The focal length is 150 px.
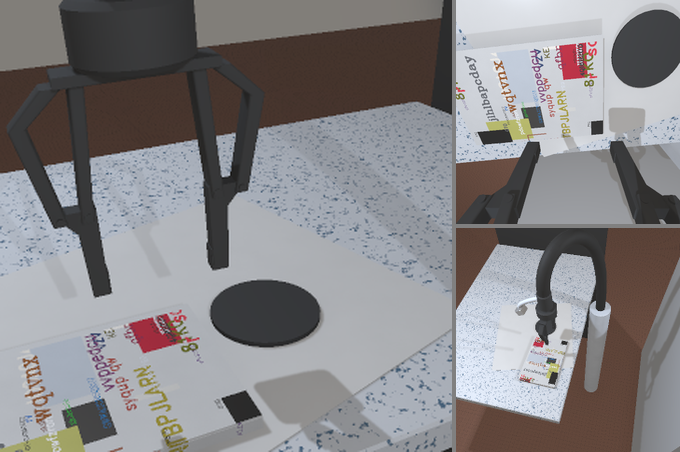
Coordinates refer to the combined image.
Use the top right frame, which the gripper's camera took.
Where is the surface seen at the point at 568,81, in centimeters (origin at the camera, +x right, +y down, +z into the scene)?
(0.1, -3.9, 18.5)

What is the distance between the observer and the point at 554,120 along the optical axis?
8.35 inches

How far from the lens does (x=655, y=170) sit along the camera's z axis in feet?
1.993

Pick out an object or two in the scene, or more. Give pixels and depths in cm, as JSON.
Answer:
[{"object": "coaster", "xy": [648, 48], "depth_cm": 17.2}, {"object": "book", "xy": [528, 89], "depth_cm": 19.0}]

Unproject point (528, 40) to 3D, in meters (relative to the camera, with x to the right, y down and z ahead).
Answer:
(-0.047, -0.084, 0.172)

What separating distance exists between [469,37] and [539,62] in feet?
0.277

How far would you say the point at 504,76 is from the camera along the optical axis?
0.182 metres

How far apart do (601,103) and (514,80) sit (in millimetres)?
117

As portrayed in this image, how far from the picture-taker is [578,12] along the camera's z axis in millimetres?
159

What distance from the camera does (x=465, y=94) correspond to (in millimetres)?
193

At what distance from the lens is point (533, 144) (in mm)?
124

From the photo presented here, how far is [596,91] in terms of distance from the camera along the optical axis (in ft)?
0.626

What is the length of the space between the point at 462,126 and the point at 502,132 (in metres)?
0.068

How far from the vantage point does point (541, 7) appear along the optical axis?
0.157 meters

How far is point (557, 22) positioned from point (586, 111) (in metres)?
0.113
